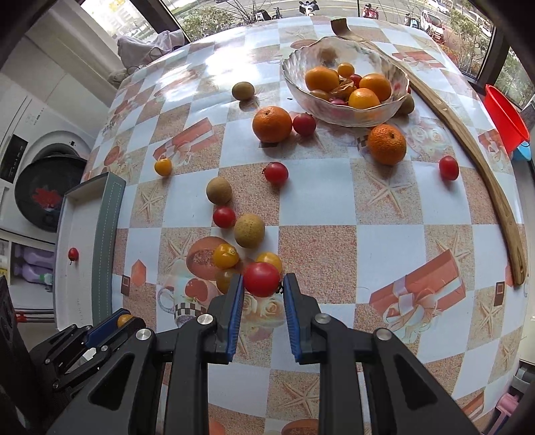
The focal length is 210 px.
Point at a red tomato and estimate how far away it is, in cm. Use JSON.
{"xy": [260, 277], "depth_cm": 11.3}
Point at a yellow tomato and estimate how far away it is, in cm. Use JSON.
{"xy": [225, 257], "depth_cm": 16.4}
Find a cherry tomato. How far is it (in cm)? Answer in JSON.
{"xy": [223, 216], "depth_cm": 17.4}
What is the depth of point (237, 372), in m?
0.16
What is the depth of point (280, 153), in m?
0.19
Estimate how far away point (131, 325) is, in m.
0.14
